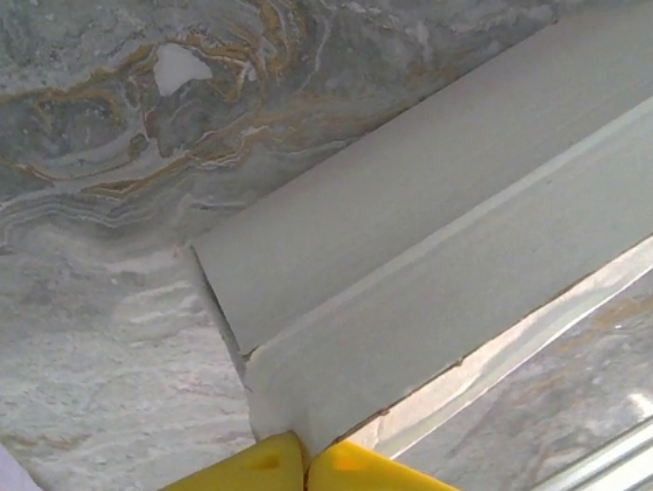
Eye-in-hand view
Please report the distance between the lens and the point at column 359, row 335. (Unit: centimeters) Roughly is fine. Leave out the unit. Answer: 11
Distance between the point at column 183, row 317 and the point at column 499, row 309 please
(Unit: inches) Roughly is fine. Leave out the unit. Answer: 6
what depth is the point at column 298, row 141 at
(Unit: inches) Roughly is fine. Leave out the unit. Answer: 9
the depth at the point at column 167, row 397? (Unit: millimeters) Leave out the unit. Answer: 238
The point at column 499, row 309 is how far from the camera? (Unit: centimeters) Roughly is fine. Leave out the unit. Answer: 11
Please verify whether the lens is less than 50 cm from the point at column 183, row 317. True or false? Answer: True
